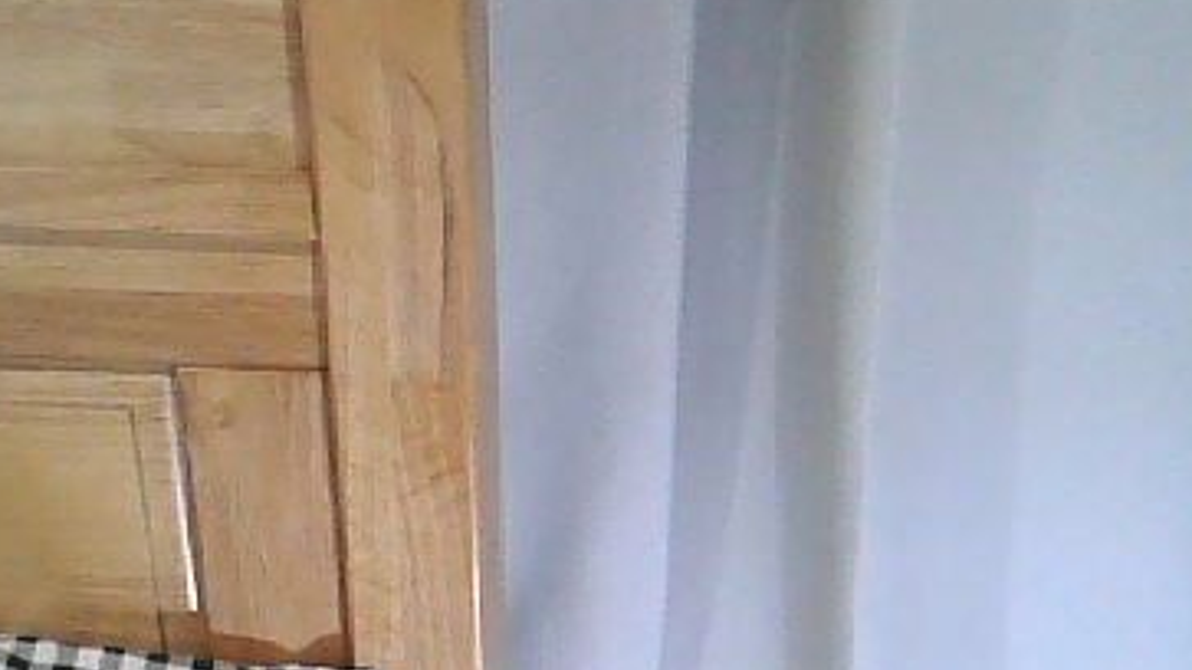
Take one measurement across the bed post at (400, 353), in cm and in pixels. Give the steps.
Actual span ≈ 6.4 cm
Edge pixels: (330, 356), (491, 350)
Span in pixels = √((491 - 330)² + (356 - 350)²) = 161 px
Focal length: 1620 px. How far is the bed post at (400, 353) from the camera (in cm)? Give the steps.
Depth = focal length × actual span / span in pixels = 1620 × 6.4 / 161 = 64.4 cm
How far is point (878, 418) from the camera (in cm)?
74.6
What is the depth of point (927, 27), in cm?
69.5
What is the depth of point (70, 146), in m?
0.64
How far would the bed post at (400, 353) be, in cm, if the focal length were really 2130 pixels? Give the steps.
Depth = focal length × actual span / span in pixels = 2130 × 6.4 / 161 = 84.7 cm
